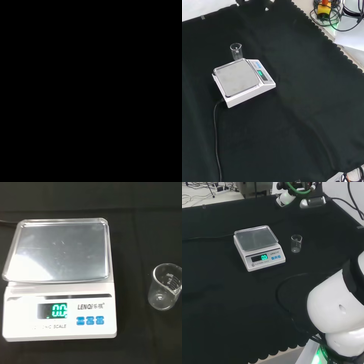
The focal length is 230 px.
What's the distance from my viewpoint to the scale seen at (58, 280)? About 0.395 m
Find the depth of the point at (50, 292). About 0.396 m
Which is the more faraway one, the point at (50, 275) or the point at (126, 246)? The point at (126, 246)
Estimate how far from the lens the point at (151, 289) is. About 0.407 m
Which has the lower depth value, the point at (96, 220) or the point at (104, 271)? The point at (104, 271)
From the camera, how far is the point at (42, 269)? About 0.409 m
